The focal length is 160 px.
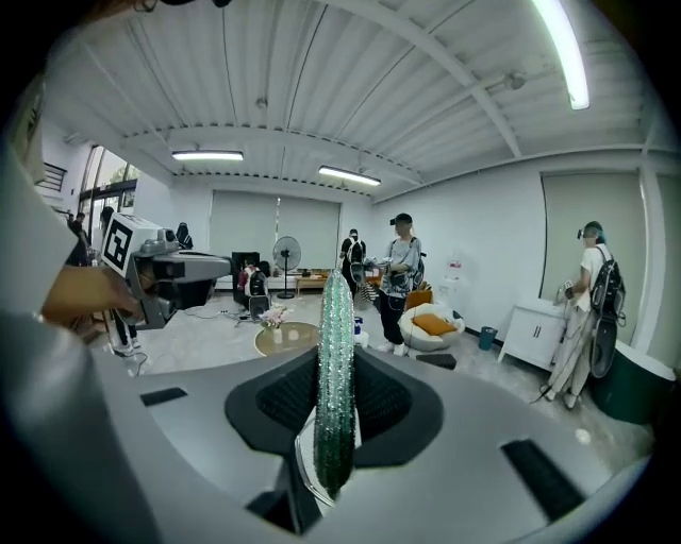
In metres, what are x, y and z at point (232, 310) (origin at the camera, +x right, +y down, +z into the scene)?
(-1.981, 0.740, 2.548)

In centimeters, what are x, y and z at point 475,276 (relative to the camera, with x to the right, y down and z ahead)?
(214.7, 10.7, 214.8)

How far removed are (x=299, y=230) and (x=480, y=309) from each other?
4.35 meters

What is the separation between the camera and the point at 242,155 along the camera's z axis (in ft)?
6.28

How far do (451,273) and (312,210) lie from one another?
11.996 feet

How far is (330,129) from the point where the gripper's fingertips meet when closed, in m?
2.67

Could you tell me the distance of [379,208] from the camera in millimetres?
4493

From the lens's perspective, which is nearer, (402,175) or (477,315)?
(477,315)

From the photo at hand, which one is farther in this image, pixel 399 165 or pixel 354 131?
pixel 399 165

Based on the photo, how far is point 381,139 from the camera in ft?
6.48

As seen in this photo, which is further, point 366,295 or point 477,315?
point 366,295

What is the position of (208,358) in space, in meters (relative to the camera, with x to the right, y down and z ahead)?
(-1.431, 0.951, 1.295)

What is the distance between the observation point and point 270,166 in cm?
290.5

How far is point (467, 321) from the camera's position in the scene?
86.64 inches

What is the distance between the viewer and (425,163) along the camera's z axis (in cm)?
239.8

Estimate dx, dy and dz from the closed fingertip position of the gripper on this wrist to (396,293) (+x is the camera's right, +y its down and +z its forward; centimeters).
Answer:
(58.1, 19.5, 151.5)

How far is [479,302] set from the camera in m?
2.05

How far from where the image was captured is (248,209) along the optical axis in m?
3.66

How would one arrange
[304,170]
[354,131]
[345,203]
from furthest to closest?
[345,203]
[304,170]
[354,131]

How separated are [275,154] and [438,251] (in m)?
3.60

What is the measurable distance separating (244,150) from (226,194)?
1.72 metres

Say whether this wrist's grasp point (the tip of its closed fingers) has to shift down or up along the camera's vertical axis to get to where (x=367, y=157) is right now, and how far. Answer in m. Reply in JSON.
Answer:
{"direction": "up", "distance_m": 1.970}

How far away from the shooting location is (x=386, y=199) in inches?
162.94

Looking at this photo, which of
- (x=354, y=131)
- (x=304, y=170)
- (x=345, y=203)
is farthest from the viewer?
(x=345, y=203)

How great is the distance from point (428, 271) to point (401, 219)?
188.2 cm

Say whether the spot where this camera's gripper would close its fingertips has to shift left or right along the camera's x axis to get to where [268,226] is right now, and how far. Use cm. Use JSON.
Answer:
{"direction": "left", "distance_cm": 190.6}

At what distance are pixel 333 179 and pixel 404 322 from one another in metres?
3.48
